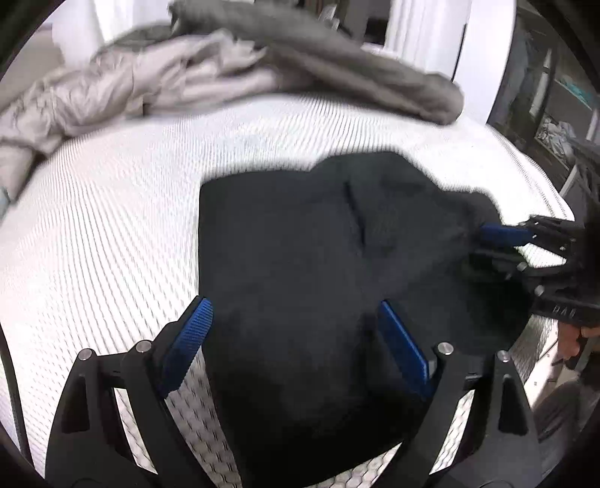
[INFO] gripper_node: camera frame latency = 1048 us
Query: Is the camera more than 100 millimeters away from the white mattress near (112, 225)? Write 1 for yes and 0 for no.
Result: 1
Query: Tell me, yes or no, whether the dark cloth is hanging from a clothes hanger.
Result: No, the dark cloth is lying on the white bed surface.
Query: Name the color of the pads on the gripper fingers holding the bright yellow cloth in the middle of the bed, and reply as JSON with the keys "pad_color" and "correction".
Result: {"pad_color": "blue", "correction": "The cloth in the middle of the bed is black, not bright yellow."}
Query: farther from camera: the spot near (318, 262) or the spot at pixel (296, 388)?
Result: the spot near (318, 262)
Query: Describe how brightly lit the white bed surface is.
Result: The white bed surface is brightly lit, looking washed out in places.
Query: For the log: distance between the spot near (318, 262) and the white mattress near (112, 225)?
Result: 251 millimeters
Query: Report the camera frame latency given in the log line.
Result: The log line gives a camera frame latency of 1048 us.
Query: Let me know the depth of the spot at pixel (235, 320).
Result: 145 millimeters
